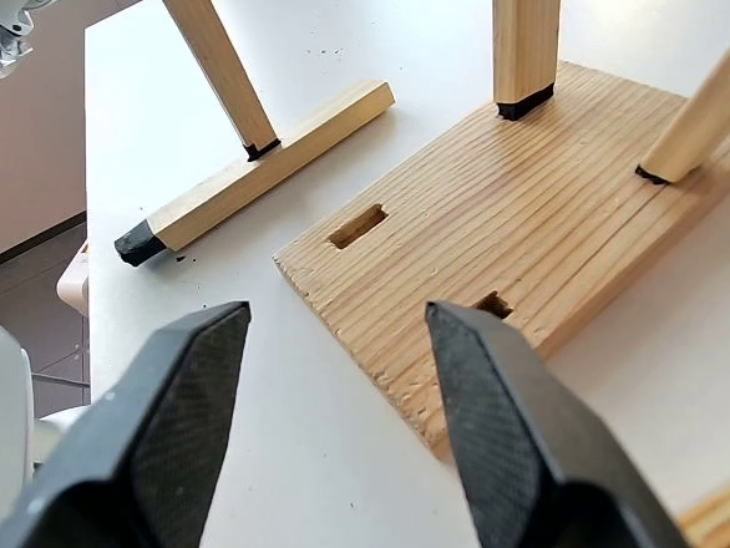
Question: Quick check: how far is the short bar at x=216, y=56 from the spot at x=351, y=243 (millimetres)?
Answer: 143 mm

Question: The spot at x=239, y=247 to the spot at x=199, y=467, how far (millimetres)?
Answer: 201 mm

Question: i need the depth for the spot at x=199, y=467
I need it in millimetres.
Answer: 71 mm

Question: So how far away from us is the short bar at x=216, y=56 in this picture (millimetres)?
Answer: 231 mm

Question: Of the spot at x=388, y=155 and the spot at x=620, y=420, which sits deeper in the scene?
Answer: The spot at x=388, y=155

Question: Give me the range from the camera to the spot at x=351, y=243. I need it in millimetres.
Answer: 207 mm

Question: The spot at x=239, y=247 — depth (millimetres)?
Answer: 256 mm

